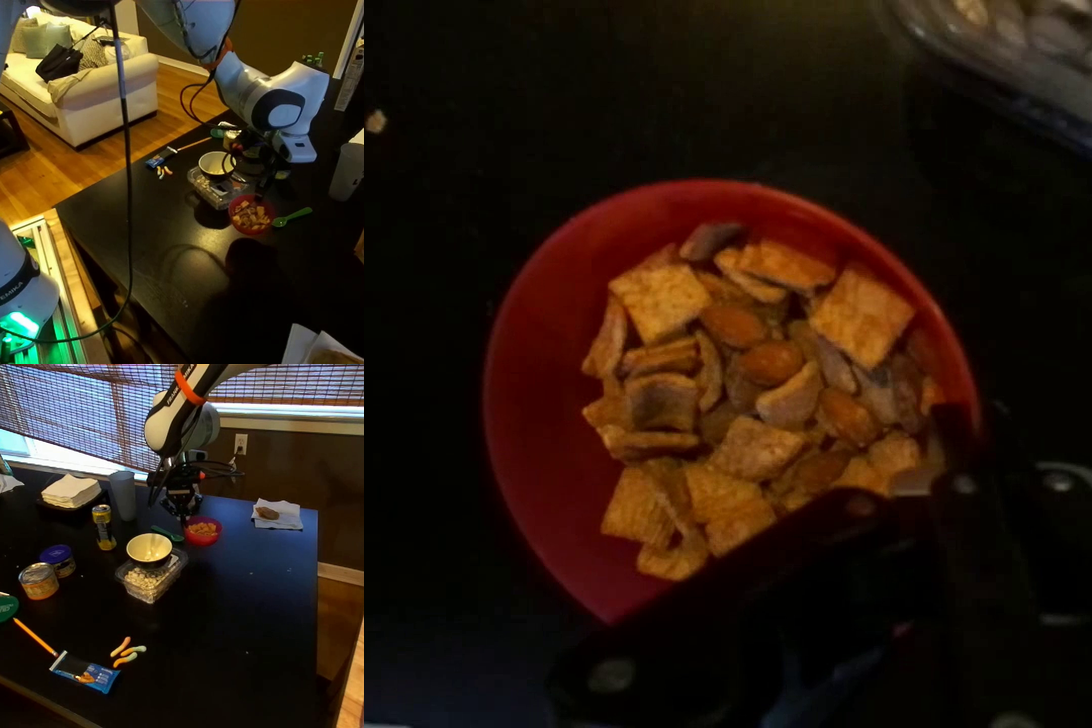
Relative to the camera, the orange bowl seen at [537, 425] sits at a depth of 20.0 cm.
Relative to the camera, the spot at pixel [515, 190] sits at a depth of 28.5 cm.
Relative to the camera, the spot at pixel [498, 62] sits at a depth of 27.4 cm.
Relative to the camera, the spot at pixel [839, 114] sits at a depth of 25.0 cm.
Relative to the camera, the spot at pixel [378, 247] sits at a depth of 30.4 cm.
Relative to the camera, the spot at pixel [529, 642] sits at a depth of 33.4 cm.
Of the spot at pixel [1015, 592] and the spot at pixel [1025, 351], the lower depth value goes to the spot at pixel [1015, 592].
